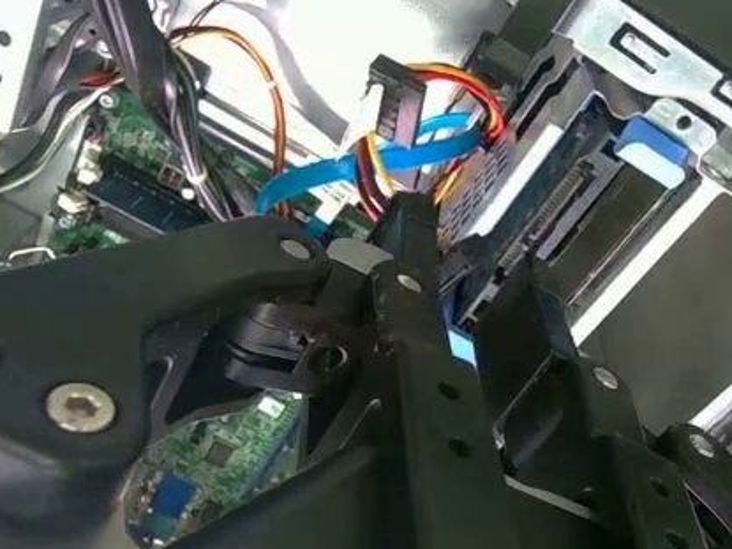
How far does the camera sit from the spot at pixel (602,260)? Reply in plain English. -> The distance from the camera to the spot at pixel (602,260) is 182 mm.
How far do you reckon the spot at pixel (281,191) is from the spot at pixel (83,157)? Reply in plain English. -> Between the spot at pixel (281,191) and the spot at pixel (83,157), the distance is 168 mm.
I'd like the distance from the camera to the spot at pixel (575,0). Reply in plain English. -> The distance between the camera and the spot at pixel (575,0) comes out to 137 mm.
Assess if the spot at pixel (83,157) is at a larger distance from the camera than the spot at pixel (30,285). (yes/no) -> yes
I want to know how far the spot at pixel (399,436) is from the camera. Reply in plain English. -> The spot at pixel (399,436) appears at a camera distance of 79 mm.
Which is nearer to the camera, would you say: the spot at pixel (281,191) or the spot at pixel (385,387)? Reply in plain English. -> Checking the spot at pixel (281,191) against the spot at pixel (385,387), the one with less depth is the spot at pixel (385,387).
